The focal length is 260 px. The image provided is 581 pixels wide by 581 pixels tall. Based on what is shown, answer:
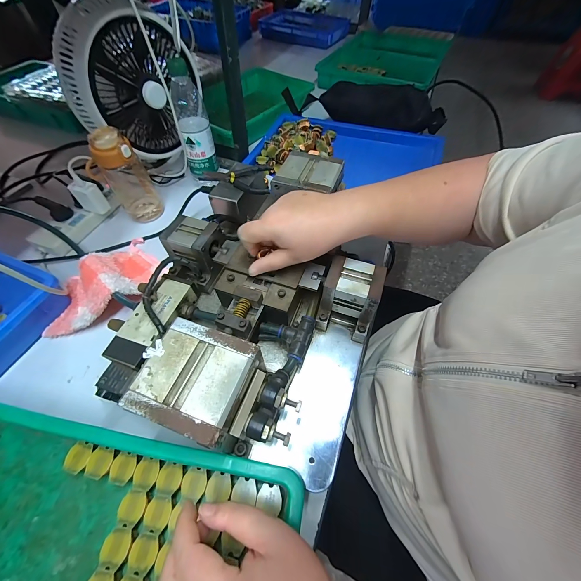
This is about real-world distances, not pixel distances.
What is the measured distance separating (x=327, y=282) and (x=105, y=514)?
0.35 metres

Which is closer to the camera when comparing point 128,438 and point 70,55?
point 128,438

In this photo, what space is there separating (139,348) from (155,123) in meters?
0.46

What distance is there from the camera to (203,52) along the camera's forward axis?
1041 millimetres

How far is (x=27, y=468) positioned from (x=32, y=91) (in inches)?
34.39

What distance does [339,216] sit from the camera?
0.28 metres

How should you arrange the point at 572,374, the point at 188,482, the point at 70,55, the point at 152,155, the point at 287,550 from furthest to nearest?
the point at 152,155, the point at 70,55, the point at 188,482, the point at 287,550, the point at 572,374

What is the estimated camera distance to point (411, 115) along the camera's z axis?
0.68 meters

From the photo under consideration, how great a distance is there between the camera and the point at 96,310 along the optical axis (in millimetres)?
388

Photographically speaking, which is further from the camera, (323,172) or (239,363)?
(323,172)

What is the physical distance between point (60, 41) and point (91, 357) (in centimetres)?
47.8

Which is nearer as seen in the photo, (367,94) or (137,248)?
(137,248)

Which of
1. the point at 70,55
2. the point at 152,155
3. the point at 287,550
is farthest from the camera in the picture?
the point at 152,155

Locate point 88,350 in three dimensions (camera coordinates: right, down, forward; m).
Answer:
(-0.308, 0.091, 0.400)

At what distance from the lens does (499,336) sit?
0.19 m

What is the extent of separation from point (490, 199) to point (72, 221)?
68.5cm

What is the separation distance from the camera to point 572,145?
0.24 m

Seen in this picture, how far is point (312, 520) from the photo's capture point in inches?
11.03

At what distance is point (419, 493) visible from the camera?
230 mm

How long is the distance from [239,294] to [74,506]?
0.29m

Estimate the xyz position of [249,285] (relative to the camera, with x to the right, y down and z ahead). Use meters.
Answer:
(-0.053, -0.006, 0.333)

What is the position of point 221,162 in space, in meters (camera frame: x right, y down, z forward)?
(-0.173, -0.321, 0.660)

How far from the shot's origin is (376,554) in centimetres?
35.3
